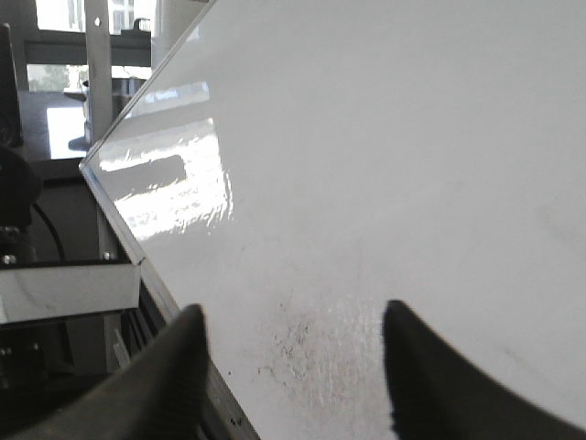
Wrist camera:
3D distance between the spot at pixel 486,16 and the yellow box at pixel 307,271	Not in frame
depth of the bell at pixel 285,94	Not visible
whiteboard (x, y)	411,137
